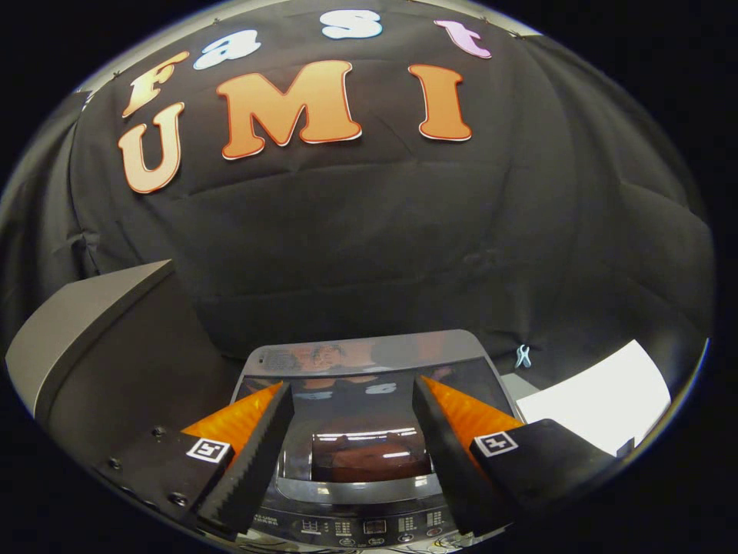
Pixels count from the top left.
depth of the surface at (427, 128)
=> Relative to the camera, the surface at (427, 128) sits at a depth of 54.0 cm.
How far into the scene is the small pale clip near (523, 355), counting from the camera?
=> The distance from the camera to the small pale clip near (523, 355) is 105.6 cm.
Next: the surface at (242, 331) or the surface at (365, 203), which is closer to the camera?
=> Between the surface at (242, 331) and the surface at (365, 203), the one that comes first in depth is the surface at (365, 203).
Distance, the surface at (192, 258) to the small pale clip near (523, 355)?
=> The distance separating the surface at (192, 258) and the small pale clip near (523, 355) is roughly 154.4 cm.
